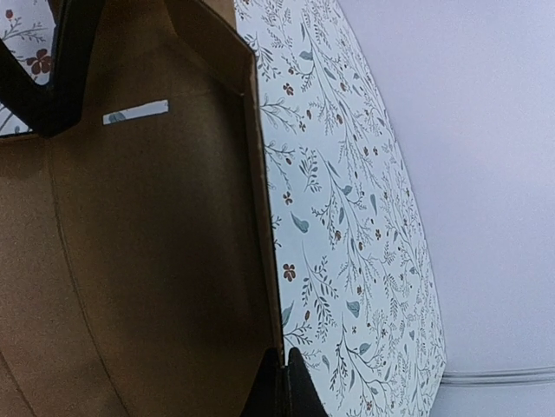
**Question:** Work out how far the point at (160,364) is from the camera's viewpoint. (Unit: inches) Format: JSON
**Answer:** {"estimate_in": 5.3}

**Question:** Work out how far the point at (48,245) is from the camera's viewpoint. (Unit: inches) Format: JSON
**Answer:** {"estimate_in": 4.6}

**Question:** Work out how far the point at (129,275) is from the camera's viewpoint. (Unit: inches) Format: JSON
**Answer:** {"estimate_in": 5.4}

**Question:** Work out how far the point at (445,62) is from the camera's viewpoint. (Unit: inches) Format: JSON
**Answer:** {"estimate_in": 18.1}

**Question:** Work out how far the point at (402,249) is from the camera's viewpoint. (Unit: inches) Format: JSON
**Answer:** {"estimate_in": 18.8}

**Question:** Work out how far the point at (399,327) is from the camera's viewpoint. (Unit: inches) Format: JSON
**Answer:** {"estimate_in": 16.6}

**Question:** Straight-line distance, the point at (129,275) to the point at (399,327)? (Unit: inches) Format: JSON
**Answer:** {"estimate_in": 16.6}

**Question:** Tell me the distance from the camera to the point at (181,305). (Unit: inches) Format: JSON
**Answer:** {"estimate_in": 5.5}

